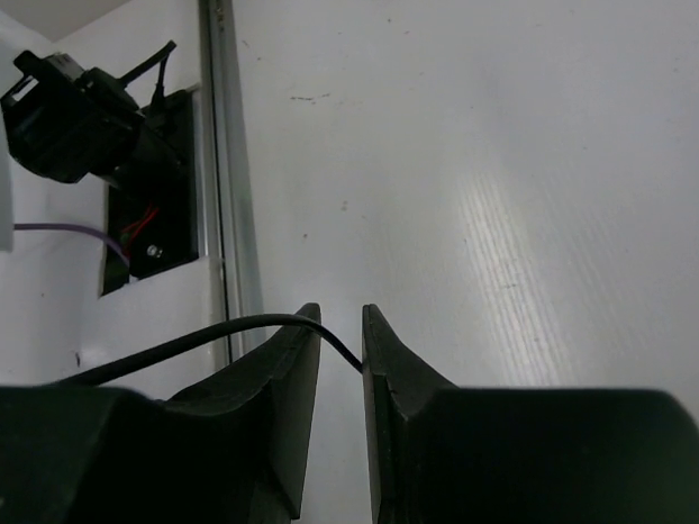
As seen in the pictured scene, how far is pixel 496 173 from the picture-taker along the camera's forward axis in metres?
0.318

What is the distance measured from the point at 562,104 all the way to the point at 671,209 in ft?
0.348

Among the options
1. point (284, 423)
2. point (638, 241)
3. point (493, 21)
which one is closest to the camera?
point (284, 423)

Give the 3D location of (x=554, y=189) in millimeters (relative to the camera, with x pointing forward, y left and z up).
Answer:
(299, -141, 50)

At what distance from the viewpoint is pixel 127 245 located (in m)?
0.418

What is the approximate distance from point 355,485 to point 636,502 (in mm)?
286

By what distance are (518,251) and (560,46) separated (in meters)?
0.171

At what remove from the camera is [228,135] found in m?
0.433

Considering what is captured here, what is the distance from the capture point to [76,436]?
32mm

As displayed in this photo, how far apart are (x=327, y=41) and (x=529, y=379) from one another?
35.1 cm

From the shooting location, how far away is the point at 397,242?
0.329 metres

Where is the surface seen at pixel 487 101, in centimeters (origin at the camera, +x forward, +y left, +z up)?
(34.0, -10.7, 12.5)

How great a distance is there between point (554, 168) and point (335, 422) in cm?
23.2

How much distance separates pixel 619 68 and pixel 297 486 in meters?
0.352

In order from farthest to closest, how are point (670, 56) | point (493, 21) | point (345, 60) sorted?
point (345, 60) > point (493, 21) > point (670, 56)

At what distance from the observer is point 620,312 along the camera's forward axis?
26.1 centimetres

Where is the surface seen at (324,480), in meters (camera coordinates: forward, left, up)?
(0.292, 0.017, -0.144)

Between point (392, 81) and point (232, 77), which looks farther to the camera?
point (232, 77)

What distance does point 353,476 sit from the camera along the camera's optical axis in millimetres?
286

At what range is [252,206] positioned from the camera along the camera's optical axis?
391mm

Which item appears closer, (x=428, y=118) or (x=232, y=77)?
(x=428, y=118)

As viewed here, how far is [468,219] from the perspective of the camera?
314mm

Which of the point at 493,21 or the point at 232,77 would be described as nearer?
the point at 493,21
